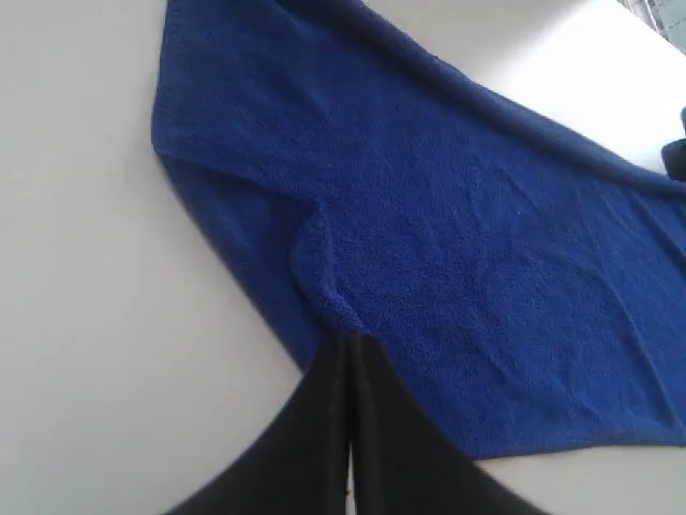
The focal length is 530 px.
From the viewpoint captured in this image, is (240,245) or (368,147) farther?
(368,147)

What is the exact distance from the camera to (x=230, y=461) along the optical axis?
176mm

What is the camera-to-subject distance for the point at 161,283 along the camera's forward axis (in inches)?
7.34

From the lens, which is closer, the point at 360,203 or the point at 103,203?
the point at 103,203

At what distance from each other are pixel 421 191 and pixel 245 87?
4.39 inches

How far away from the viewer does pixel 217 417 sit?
178 mm

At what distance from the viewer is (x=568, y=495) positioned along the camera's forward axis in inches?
10.43

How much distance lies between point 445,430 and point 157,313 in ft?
0.448

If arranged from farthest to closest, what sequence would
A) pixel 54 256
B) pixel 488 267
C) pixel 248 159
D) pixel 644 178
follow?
pixel 644 178 → pixel 488 267 → pixel 248 159 → pixel 54 256

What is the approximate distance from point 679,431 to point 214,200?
33.2 centimetres

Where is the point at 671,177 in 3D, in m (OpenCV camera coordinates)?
(0.319, -0.054, 0.515)

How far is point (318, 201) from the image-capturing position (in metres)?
0.246

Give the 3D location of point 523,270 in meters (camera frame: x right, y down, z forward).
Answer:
(0.111, 0.023, 0.322)

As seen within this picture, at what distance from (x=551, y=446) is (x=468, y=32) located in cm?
29.9

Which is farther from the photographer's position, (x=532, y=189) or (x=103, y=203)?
(x=532, y=189)

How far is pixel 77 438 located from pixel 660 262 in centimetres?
43.0

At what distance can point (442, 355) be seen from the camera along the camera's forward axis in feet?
0.832

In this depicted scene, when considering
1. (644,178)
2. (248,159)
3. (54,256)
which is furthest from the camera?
(644,178)

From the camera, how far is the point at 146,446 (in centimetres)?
16.2

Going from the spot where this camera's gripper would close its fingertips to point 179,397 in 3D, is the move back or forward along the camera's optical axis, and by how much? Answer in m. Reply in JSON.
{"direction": "forward", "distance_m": 0.054}

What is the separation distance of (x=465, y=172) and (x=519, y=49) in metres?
0.186

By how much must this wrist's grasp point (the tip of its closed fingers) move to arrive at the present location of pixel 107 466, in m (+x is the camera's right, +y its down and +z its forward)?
(-0.069, 0.035, 0.035)

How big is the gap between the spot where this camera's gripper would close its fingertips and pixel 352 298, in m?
0.115

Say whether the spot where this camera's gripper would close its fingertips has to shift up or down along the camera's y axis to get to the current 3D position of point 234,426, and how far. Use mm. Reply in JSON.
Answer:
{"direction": "down", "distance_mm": 34}

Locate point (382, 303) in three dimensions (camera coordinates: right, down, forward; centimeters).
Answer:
(1.9, 3.2, 24.5)

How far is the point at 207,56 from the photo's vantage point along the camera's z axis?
241 mm

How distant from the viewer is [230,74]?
245mm
